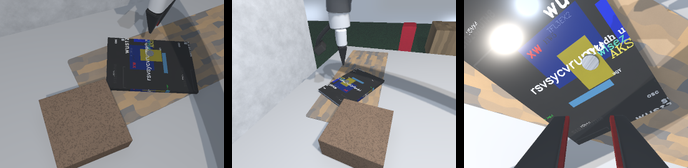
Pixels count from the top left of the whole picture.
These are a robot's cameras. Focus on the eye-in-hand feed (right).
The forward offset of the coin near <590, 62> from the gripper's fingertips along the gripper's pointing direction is 3 in.
